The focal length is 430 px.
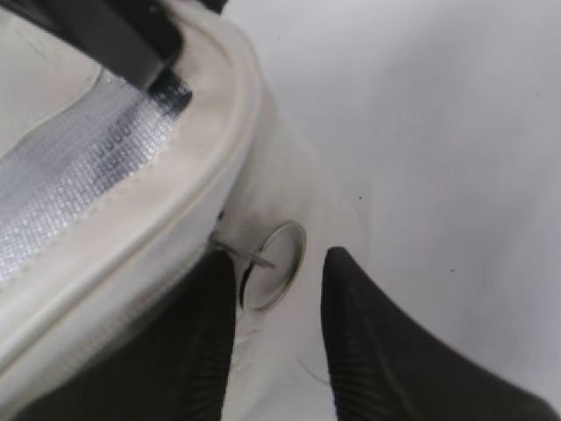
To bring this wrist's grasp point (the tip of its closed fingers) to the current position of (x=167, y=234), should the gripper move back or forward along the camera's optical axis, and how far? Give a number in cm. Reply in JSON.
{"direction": "back", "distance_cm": 3.7}

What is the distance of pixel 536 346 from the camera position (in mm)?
138

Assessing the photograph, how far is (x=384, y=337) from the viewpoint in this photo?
0.250 ft

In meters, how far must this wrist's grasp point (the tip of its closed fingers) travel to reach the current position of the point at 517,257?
0.086

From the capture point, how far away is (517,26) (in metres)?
0.174

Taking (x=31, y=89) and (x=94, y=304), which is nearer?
(x=94, y=304)

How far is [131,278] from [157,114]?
0.120 feet

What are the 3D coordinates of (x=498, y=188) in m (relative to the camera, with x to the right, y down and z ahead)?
(0.079, -0.002, 0.158)

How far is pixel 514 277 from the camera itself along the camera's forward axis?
147 mm

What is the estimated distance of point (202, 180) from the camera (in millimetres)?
84

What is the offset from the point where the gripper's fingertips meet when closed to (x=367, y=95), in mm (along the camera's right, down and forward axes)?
(39, -69, 69)

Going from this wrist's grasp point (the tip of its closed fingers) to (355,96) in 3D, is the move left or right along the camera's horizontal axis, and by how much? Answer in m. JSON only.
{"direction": "right", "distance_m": 0.034}

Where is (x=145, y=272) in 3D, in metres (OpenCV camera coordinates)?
(-0.027, 0.015, 0.085)

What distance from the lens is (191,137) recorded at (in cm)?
9.0

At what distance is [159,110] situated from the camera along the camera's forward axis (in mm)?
97

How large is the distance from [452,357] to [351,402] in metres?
0.025

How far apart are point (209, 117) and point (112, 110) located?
0.029 m

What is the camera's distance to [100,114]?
105mm

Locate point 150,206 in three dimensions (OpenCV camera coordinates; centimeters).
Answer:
(-2.6, 0.2, 8.4)

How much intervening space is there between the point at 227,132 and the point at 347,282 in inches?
1.67

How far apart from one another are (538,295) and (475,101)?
76 millimetres

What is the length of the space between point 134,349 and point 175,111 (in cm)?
4.9

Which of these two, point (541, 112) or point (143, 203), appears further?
point (541, 112)

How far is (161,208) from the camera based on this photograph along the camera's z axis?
0.272ft

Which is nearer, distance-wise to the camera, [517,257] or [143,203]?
[143,203]
